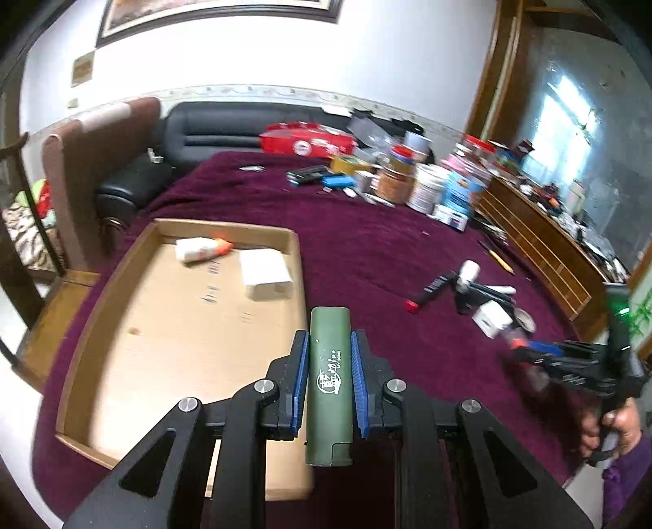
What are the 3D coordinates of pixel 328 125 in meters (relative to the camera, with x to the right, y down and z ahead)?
(0.005, -0.888, 1.296)

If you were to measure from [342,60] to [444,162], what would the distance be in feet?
4.078

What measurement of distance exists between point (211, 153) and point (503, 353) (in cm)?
155.2

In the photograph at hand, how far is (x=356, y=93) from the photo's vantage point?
1378 millimetres

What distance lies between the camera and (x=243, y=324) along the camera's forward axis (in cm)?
24.3

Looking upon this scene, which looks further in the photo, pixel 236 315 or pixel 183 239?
pixel 183 239

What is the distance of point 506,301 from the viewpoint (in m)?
0.350

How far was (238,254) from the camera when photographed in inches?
12.63

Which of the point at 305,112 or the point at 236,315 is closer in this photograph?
the point at 236,315

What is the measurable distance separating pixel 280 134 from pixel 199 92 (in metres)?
0.854

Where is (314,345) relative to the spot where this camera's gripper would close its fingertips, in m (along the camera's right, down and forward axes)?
(-0.006, -0.002, -0.018)

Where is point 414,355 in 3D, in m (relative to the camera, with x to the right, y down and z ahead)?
(0.099, 0.092, 0.261)

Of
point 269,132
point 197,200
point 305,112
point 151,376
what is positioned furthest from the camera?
point 305,112

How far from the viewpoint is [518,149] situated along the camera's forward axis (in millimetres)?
966

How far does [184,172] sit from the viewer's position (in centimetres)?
123.3

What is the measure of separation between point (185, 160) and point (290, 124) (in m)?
0.662

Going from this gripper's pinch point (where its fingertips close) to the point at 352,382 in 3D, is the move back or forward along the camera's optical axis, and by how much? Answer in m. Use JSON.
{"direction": "back", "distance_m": 0.030}

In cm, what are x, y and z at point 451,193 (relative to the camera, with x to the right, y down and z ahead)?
(30.4, -19.9, 53.5)

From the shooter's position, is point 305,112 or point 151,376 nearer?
point 151,376

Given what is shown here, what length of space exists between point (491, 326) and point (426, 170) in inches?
15.55

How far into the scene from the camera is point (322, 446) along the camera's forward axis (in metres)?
0.081

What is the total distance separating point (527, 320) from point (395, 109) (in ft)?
5.617

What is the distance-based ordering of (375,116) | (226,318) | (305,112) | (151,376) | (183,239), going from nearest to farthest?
(151,376), (226,318), (183,239), (305,112), (375,116)

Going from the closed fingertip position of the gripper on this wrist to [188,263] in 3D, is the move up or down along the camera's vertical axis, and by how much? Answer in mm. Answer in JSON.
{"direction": "up", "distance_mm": 49}

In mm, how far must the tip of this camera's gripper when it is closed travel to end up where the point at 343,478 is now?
131

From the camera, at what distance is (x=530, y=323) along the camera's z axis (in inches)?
12.86

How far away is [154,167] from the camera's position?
3.509 feet
